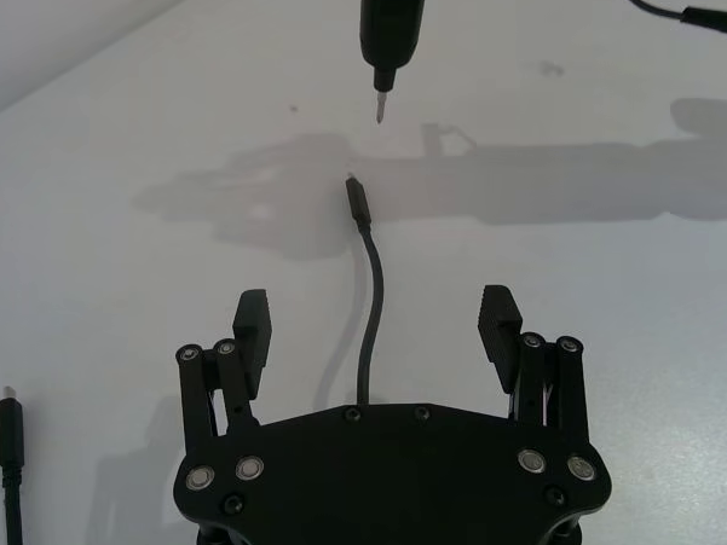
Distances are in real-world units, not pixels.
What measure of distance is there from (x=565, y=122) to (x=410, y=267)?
0.157 metres

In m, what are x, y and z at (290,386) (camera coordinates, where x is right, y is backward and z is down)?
(-0.036, -0.234, 0.056)

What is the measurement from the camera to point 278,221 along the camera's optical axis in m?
0.291

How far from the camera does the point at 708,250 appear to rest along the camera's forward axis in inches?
10.27

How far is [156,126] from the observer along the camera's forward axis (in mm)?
347

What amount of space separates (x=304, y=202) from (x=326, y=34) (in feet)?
0.603

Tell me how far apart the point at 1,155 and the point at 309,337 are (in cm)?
27.6

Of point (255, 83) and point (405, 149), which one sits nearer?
point (405, 149)

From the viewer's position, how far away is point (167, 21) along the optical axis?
427 millimetres

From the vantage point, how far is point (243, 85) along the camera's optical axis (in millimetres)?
365

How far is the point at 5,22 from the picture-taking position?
33.9 cm

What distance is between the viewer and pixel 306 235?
0.284 meters

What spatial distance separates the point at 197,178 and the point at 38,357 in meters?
0.141

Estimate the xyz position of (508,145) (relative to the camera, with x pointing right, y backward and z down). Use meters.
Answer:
(0.095, -0.313, -0.083)

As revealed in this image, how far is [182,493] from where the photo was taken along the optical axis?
0.330 ft

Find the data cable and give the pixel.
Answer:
(378, 296)

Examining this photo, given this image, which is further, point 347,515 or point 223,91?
point 223,91

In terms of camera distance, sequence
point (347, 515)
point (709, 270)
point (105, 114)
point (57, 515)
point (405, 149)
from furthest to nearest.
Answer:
1. point (105, 114)
2. point (405, 149)
3. point (709, 270)
4. point (57, 515)
5. point (347, 515)
